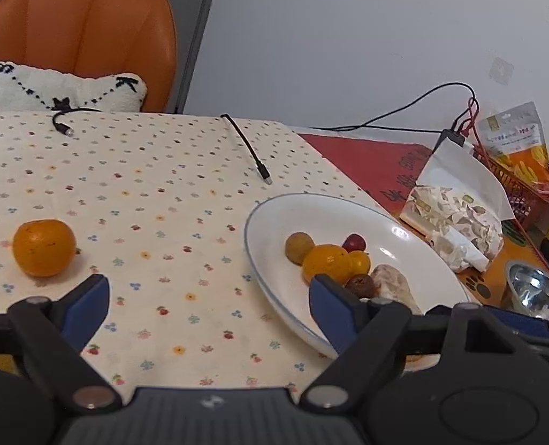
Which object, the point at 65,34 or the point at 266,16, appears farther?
the point at 266,16

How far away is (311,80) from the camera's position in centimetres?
123.6

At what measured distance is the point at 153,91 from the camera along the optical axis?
77.3cm

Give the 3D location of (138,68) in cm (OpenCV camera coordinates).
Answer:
(-28.7, -33.2, 77.2)

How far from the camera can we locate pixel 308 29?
1.22 meters

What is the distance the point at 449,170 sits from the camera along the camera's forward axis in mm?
464

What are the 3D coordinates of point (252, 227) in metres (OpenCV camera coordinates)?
(-0.017, 0.004, 0.306)

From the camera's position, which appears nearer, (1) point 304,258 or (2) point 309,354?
(2) point 309,354

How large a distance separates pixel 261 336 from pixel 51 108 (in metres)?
0.68

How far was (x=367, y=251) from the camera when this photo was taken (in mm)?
379

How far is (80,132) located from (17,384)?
422 mm

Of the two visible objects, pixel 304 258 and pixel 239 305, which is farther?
pixel 304 258

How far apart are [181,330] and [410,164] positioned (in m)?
0.62

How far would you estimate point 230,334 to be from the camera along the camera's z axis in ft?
0.85

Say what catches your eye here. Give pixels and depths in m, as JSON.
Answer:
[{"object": "orange chair", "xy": [77, 38], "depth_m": 0.751}, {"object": "loose mandarin", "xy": [43, 248], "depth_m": 0.215}]

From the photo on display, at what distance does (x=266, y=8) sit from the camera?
134.9 cm

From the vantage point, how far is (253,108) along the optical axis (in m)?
1.48

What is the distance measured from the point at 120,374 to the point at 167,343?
3.9 cm
